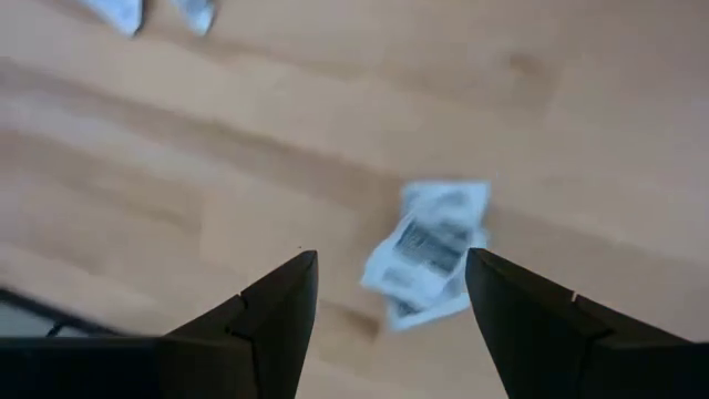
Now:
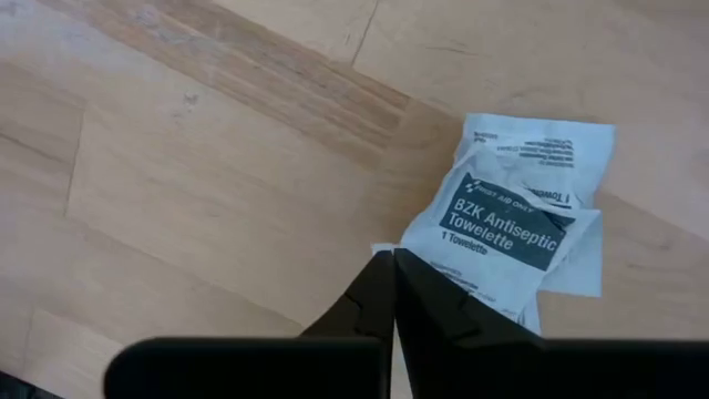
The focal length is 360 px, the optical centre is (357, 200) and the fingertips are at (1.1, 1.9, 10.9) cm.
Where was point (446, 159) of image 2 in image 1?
[395, 201]
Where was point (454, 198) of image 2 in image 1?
[404, 233]
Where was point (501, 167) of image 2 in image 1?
[429, 214]
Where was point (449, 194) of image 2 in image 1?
[401, 231]
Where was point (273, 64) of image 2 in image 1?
[299, 162]
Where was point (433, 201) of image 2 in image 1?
[392, 233]
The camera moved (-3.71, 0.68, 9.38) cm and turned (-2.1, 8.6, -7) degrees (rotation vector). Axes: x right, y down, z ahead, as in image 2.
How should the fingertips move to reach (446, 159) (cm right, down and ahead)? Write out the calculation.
Match in image 1: (395, 201)
Lens distortion: small
Corrected for the turn = (395, 201) rotated by (2.1, -8.6, 7) degrees = (341, 189)
Disparity in x = 341 - 446 = -105 px
Pixels from centre = 341 - 357 = -16 px
Depth = (focal length * move right - pixels from centre * move ahead) / disparity = (360 * (-3.71) - (-16) * 9.38) / (-105) = (-1335.6 - (-150.08)) / (-105) = -1185.52 / (-105) = 11.3 cm
Right of the camera = (x - centre x) * depth / focal length = (446 - 357) * 11.3 / 360 = 2.8 cm
Down from the camera = (y - centre y) * depth / focal length = (159 - 200) * 11.3 / 360 = -1.3 cm
From the fingertips = (right, down, depth) - fingertips = (2.8, -1.3, 11.3) - (1.1, 1.9, 10.9) = (1.7, -3.2, 0.4) cm
Between the fingers? no
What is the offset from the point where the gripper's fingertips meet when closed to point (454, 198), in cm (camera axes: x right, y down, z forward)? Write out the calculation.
Match in image 1: (404, 233)
Lens distortion: small
Corrected for the turn = (404, 233) rotated by (2.1, -8.6, 7) degrees = (346, 222)
Disparity in x = 346 - 454 = -108 px
Pixels from centre = 346 - 357 = -11 px
Depth = (focal length * move right - pixels from centre * move ahead) / disparity = (360 * (-3.71) - (-11) * 9.38) / (-108) = (-1335.6 - (-103.18)) / (-108) = -1232.42 / (-108) = 11.4 cm
Right of the camera = (x - centre x) * depth / focal length = (454 - 357) * 11.4 / 360 = 3.1 cm
Down from the camera = (y - centre y) * depth / focal length = (198 - 200) * 11.4 / 360 = -0.1 cm
From the fingertips = (right, down, depth) - fingertips = (3.1, -0.1, 11.4) - (1.1, 1.9, 10.9) = (2.0, -2.0, 0.5) cm
Between the fingers? maybe
